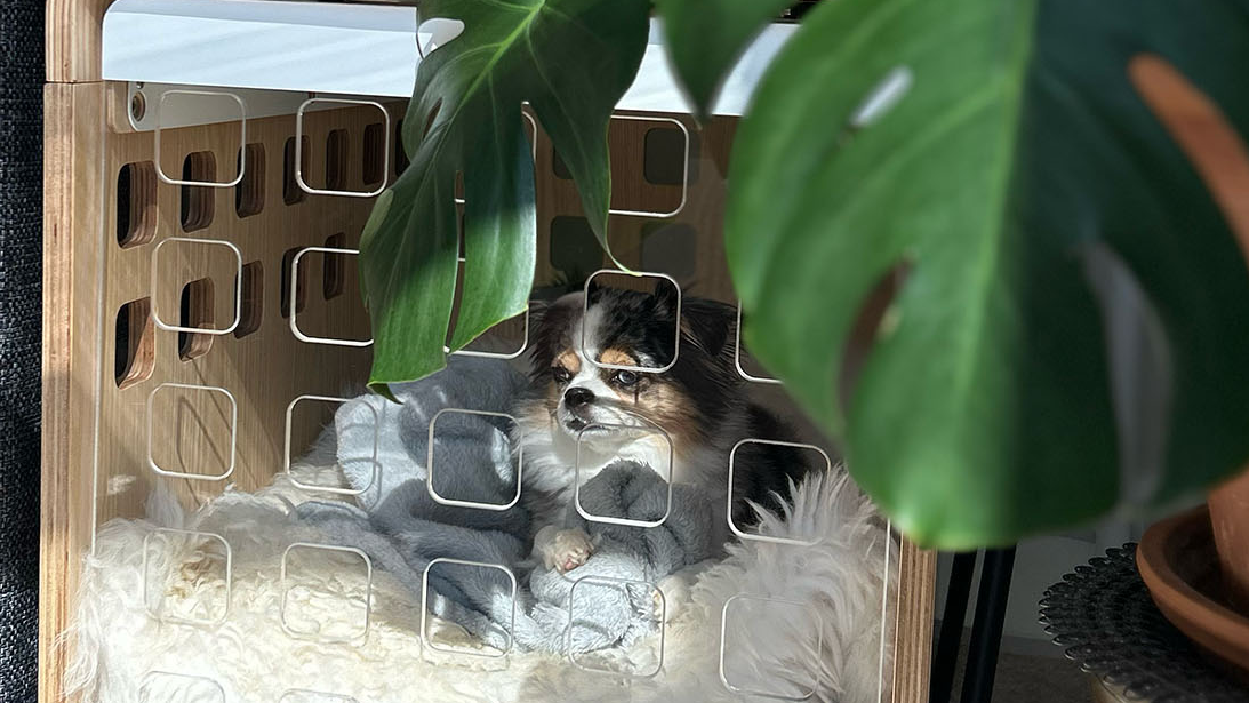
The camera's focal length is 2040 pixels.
Query: Depth of the white panel inside crate at (341, 52) from the viewer?
Result: 1036mm
